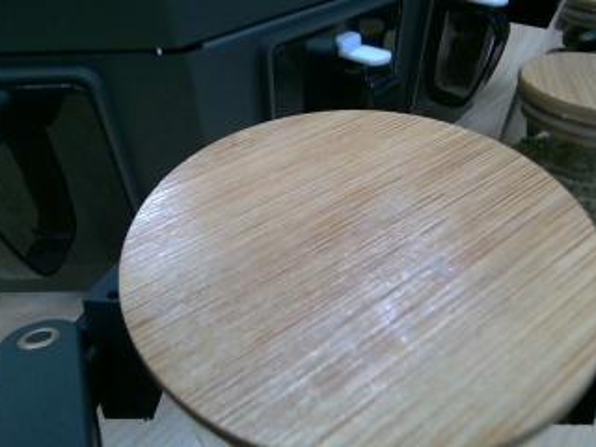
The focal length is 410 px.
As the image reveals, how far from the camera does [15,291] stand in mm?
204

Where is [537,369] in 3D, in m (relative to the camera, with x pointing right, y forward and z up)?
(0.033, 0.056, -0.020)

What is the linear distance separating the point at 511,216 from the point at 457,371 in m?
0.035

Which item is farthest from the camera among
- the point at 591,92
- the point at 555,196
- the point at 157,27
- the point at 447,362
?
the point at 591,92

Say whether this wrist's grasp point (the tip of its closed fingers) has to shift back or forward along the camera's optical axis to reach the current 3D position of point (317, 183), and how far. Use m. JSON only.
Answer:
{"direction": "back", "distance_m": 0.030}

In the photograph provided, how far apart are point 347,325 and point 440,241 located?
0.024m

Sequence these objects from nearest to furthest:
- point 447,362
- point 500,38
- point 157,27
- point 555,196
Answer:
point 447,362 → point 555,196 → point 157,27 → point 500,38

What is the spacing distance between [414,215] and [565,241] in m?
0.026

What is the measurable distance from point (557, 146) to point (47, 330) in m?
0.193

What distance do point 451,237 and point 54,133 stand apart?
0.135 metres

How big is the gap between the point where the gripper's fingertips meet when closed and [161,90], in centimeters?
7.3

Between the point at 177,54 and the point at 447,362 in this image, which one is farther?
the point at 177,54

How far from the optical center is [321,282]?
0.067 metres

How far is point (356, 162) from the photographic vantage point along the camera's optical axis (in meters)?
0.088

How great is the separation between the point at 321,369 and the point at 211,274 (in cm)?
2.5

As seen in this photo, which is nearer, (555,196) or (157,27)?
(555,196)

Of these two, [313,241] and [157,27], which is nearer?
[313,241]

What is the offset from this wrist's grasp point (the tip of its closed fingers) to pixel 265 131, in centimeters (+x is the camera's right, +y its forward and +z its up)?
(-1.6, -1.5, 3.0)

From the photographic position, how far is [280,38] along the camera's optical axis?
0.144 m

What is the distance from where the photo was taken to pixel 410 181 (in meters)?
0.084

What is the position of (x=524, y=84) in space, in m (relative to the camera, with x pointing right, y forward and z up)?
(0.100, 0.178, 0.061)

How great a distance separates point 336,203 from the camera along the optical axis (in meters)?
0.080

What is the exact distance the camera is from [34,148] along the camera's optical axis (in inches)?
5.57

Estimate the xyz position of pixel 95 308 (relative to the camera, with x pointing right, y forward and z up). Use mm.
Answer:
(-38, 75, -16)

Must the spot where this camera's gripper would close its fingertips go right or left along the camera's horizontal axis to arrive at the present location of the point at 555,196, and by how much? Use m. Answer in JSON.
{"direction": "right", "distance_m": 0.043}

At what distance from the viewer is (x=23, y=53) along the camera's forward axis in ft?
0.406

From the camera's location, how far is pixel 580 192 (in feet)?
0.585
